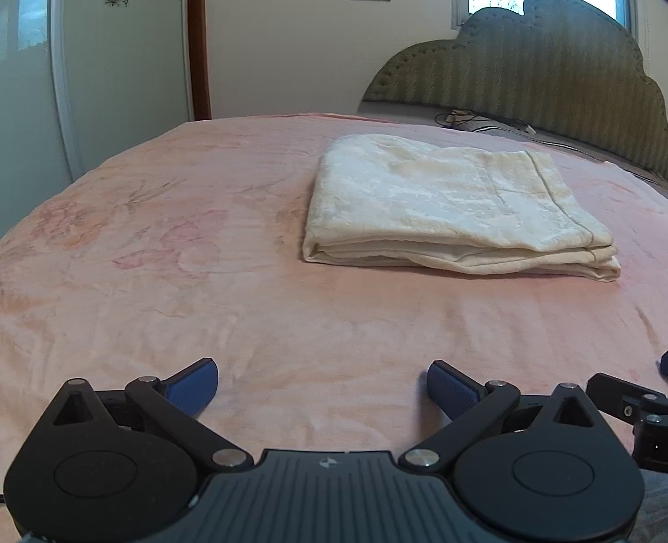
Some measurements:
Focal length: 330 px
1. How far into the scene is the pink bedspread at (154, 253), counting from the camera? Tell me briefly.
Somewhere near 0.226m.
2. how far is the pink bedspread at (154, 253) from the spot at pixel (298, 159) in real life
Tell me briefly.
Looks like 0.238m.
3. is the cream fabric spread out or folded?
It's folded into a flat, layered stack.
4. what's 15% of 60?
15% of 60 is 9.
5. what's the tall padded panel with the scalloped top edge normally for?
It's a headboard, used to lean against and to finish off the head end of a bed.
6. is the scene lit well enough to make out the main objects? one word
Yes
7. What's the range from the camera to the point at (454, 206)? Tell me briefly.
0.225m or so.
